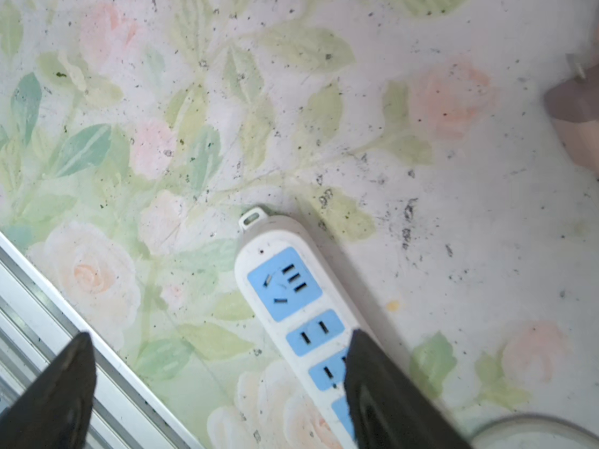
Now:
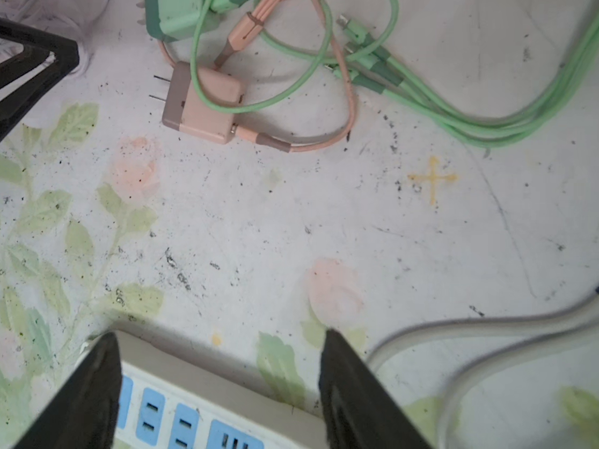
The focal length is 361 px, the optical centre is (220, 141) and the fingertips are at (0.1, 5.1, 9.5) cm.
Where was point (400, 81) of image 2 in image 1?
out of view
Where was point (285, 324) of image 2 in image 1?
[468, 342]
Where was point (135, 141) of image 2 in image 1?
[474, 73]
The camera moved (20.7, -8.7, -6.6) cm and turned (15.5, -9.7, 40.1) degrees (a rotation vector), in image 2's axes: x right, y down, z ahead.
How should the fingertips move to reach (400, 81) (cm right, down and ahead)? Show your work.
In image 1: out of view, so can't triangulate
Estimated depth ≈ 21.3 cm
Right of the camera ≈ 10.6 cm
Down from the camera ≈ -3.3 cm
From the fingertips = (right, down, depth) - fingertips = (10.6, -3.3, 21.3) - (0.1, 5.1, 9.5) = (10.5, -8.4, 11.8) cm
Is that point where the fingertips would close? no
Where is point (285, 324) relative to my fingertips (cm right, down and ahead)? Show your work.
In image 1: (468, 342)
Lens distortion: small
Without the rotation = (468, 342) rotated by (-15.5, 9.7, -40.1) degrees = (757, 212)
Disparity in x = 757 - 285 = 472 px
Pixels from centre = 757 - 220 = 537 px
Depth = (focal length * move right - pixels from centre * move ahead) / disparity = (361 * 20.7 - 537 * (-6.6)) / 472 = (7472.7 - (-3544.2)) / 472 = 11016.9 / 472 = 23.3 cm
Right of the camera ≈ 4.2 cm
Down from the camera ≈ 11.0 cm
From the fingertips = (right, down, depth) - fingertips = (4.2, 11.0, 23.3) - (0.1, 5.1, 9.5) = (4.1, 5.9, 13.8) cm
Is that point where the fingertips would close? no
